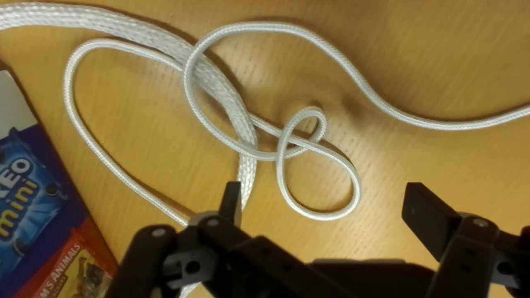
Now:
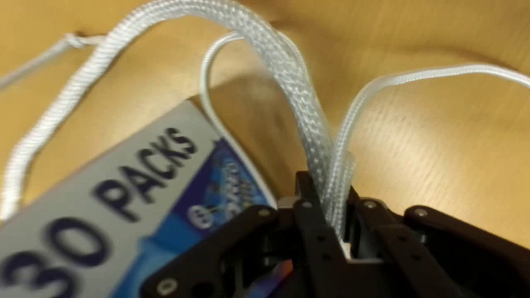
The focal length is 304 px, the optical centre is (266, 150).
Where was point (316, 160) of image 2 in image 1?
moved
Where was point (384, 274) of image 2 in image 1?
on the gripper
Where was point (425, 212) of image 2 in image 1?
on the gripper
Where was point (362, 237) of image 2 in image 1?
on the gripper
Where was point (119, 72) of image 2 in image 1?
out of view
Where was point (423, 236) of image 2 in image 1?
on the gripper
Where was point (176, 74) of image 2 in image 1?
out of view
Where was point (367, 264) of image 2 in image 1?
on the gripper
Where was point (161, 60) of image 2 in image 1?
out of view
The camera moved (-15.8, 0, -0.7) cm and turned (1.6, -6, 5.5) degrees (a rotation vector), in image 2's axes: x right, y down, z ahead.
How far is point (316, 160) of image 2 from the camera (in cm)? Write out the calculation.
In image 1: it moved, so can't triangulate
Depth by eye ~ 14.7 cm
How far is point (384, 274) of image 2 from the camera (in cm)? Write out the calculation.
In image 1: it moves with the camera, so can't triangulate
Depth by eye ~ 9.0 cm
